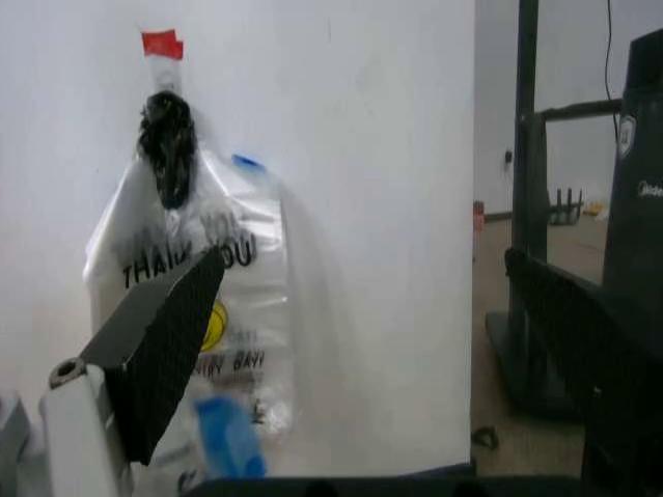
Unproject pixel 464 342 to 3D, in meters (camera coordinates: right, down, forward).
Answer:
(0.256, 0.137, 0.651)

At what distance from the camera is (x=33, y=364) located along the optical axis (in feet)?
1.833

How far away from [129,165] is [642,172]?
72.2 centimetres

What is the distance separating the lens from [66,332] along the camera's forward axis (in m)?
0.558

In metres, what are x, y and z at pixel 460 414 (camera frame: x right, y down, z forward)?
(0.258, 0.249, 0.672)

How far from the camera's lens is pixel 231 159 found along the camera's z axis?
0.538m

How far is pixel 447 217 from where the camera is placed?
0.613 meters

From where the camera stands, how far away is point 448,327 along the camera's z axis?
643mm

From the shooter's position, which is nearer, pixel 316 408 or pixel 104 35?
pixel 104 35

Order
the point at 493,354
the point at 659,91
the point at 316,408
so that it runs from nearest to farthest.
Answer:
the point at 659,91 → the point at 316,408 → the point at 493,354

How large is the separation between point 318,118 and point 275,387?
33.7 centimetres

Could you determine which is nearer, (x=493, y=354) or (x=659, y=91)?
(x=659, y=91)

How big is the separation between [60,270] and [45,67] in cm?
23.6

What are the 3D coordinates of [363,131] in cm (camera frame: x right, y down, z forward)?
(5.4, -14.9, 57.2)

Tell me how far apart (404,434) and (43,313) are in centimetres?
66.3

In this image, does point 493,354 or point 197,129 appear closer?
point 197,129

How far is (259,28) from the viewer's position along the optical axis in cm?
52.9

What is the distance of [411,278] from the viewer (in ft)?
2.033

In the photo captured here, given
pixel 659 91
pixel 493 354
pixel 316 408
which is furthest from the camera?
pixel 493 354

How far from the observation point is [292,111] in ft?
1.815

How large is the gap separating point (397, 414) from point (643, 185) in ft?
1.530

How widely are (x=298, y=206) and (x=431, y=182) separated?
0.779ft

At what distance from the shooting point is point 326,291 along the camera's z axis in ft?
1.976
